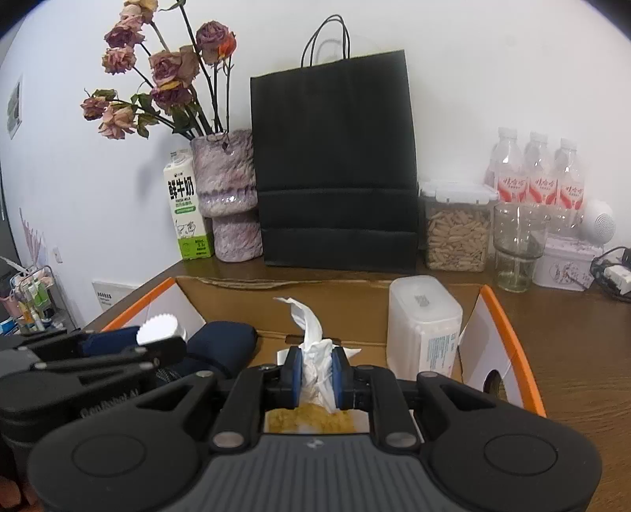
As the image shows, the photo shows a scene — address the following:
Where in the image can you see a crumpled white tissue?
[312, 336]

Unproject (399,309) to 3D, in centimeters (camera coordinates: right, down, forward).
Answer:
(6.1, 1.8, 20.9)

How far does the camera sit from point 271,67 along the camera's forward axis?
0.45 m

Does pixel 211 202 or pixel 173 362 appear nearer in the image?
pixel 173 362

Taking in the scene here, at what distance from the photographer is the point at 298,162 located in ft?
1.40

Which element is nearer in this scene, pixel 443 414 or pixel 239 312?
pixel 443 414

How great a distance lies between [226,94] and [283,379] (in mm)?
541

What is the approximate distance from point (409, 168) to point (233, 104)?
39.2 cm

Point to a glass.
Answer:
(517,244)

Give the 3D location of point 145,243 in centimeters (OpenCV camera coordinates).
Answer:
(-52.8, -12.7, 79.0)

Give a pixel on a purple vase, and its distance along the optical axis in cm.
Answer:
(229,201), 48.2 cm

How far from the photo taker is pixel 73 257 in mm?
1027

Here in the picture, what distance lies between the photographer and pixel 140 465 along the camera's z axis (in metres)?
0.04

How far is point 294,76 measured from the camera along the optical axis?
14.54 inches

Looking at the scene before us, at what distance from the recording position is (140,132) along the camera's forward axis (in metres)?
0.42

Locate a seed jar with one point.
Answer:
(456, 228)

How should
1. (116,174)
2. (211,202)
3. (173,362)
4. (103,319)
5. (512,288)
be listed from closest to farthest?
(173,362), (512,288), (103,319), (211,202), (116,174)

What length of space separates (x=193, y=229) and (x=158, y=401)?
1.842 feet

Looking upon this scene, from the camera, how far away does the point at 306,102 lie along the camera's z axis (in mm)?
381

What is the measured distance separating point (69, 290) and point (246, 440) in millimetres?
1783

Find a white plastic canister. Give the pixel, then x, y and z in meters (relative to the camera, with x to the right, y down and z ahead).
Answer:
[424,327], at (0.071, 0.028, 0.184)

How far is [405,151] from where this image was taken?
0.36 metres

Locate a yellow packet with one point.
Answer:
[316, 420]
